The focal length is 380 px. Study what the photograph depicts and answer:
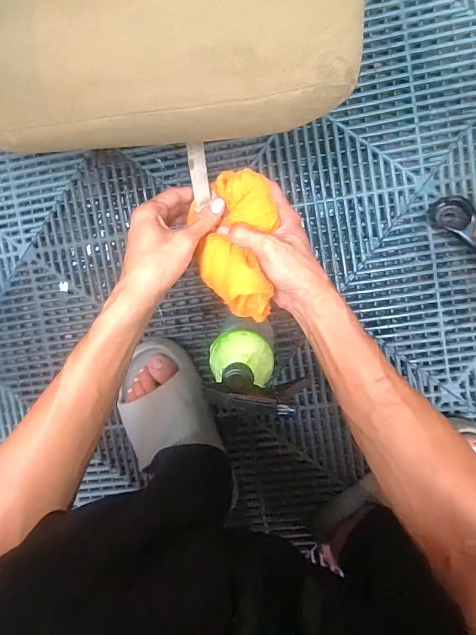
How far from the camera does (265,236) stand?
0.36 meters

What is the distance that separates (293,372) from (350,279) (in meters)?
0.15

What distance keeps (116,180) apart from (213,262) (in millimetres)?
240

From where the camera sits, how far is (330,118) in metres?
0.48

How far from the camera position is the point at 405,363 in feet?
1.79

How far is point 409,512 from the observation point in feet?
1.17

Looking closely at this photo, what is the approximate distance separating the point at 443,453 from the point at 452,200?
0.31 metres

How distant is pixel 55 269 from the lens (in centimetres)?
54.6

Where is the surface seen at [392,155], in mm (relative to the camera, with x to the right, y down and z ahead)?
(202, -213, 486)

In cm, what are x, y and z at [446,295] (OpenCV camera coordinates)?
(27.6, -3.3, 52.0)

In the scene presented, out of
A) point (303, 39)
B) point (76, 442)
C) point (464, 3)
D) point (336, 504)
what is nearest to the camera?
point (303, 39)

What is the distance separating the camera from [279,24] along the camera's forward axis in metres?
0.25

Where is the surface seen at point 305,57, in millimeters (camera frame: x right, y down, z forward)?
(49, -190, 259)

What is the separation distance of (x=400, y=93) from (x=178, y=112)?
340 millimetres

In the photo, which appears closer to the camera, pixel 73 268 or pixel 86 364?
pixel 86 364

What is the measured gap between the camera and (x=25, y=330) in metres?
0.57

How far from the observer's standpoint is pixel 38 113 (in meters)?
0.31

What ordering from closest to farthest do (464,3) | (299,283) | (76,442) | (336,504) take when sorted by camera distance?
1. (76,442)
2. (299,283)
3. (464,3)
4. (336,504)

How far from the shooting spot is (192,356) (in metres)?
0.55

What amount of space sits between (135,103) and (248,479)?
519 mm

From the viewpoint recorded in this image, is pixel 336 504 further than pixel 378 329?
Yes

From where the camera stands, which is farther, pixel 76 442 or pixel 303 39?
pixel 76 442

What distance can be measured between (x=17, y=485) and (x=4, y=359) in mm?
339
